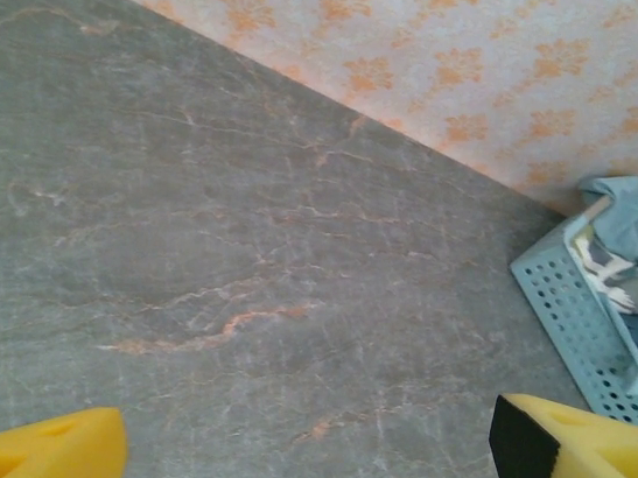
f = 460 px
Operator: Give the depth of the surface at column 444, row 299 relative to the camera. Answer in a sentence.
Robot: The surface at column 444, row 299 has a depth from the camera of 49.7 cm.
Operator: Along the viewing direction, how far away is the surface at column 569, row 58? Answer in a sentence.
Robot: The picture puts the surface at column 569, row 58 at a depth of 45.9 cm.
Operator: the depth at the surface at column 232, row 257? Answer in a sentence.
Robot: The surface at column 232, row 257 has a depth from the camera of 39.1 cm.
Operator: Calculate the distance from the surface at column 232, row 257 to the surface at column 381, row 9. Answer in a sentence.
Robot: The direct distance between the surface at column 232, row 257 and the surface at column 381, row 9 works out to 26.8 cm.
